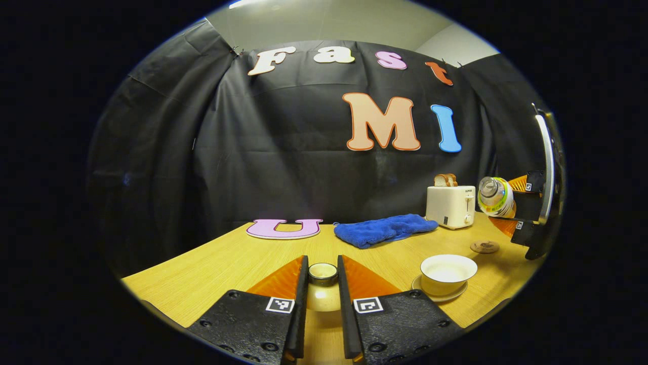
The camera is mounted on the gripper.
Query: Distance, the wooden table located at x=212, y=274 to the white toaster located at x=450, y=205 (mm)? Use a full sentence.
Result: The white toaster located at x=450, y=205 lies at a distance from the wooden table located at x=212, y=274 of about 713 mm.
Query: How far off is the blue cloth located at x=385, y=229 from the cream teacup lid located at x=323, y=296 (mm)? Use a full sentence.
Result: The segment joining the cream teacup lid located at x=323, y=296 and the blue cloth located at x=385, y=229 has a length of 385 mm.
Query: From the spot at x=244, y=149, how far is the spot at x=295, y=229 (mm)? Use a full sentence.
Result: The distance from the spot at x=244, y=149 to the spot at x=295, y=229 is 481 mm.
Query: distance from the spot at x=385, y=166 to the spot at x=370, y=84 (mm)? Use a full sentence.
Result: In the real scene, the spot at x=385, y=166 and the spot at x=370, y=84 are separated by 484 mm, point to point.
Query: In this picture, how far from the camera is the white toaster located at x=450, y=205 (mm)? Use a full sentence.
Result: From the lens, the white toaster located at x=450, y=205 is about 449 mm away.
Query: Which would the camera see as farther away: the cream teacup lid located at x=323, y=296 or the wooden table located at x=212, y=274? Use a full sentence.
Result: Checking the cream teacup lid located at x=323, y=296 against the wooden table located at x=212, y=274, the farther from the camera turns out to be the wooden table.
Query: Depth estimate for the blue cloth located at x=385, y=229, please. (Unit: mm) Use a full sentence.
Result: Along the camera's viewing axis, the blue cloth located at x=385, y=229 is 424 mm out.
